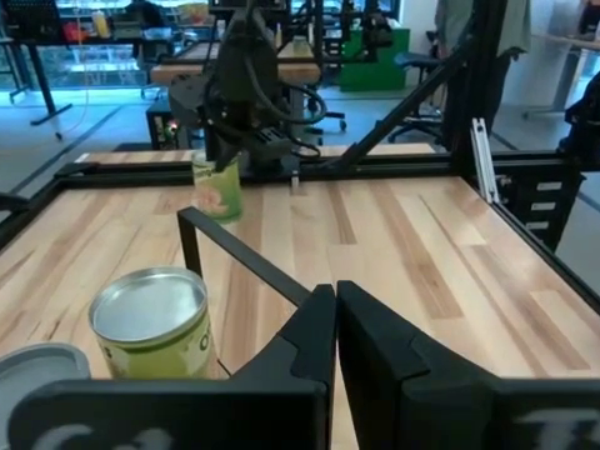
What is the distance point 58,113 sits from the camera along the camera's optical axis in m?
4.312

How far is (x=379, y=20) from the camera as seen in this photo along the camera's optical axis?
1.842 metres

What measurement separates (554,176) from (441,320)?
510 mm

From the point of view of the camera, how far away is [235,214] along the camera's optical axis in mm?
607

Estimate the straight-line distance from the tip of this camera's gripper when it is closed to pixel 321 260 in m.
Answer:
0.417

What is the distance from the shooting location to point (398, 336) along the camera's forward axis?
0.072 meters

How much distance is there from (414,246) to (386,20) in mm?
1622

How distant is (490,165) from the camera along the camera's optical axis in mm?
689

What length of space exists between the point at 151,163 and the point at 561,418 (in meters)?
0.815

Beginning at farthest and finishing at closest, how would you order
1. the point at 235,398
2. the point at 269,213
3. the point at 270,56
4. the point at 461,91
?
1. the point at 461,91
2. the point at 269,213
3. the point at 270,56
4. the point at 235,398

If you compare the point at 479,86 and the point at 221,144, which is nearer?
the point at 221,144

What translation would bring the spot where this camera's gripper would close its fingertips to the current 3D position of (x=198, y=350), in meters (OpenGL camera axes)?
(-0.069, -0.054, -0.129)

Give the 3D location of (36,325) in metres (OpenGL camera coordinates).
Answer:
(-0.280, -0.107, -0.422)

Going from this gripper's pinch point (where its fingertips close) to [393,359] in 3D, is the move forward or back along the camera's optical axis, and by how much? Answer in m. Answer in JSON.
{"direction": "back", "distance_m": 0.045}

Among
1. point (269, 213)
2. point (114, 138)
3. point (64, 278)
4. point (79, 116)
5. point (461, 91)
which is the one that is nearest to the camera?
point (64, 278)

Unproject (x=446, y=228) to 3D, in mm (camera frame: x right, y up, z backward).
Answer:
(214, -5, -595)

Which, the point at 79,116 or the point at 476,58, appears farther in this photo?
the point at 79,116

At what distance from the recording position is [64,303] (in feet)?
1.484

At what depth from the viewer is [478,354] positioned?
0.387m

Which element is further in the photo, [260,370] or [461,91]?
[461,91]

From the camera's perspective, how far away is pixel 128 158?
0.831 m

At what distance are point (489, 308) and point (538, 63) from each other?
4600 mm

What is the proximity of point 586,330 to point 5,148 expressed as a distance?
4236mm

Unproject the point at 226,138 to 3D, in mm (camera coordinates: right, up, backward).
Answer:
(-86, 102, -475)

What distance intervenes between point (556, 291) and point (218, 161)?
0.439 metres

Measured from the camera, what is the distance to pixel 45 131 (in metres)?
3.803

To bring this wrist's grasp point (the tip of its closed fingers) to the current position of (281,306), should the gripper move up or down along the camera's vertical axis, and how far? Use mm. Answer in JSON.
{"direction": "down", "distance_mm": 71}
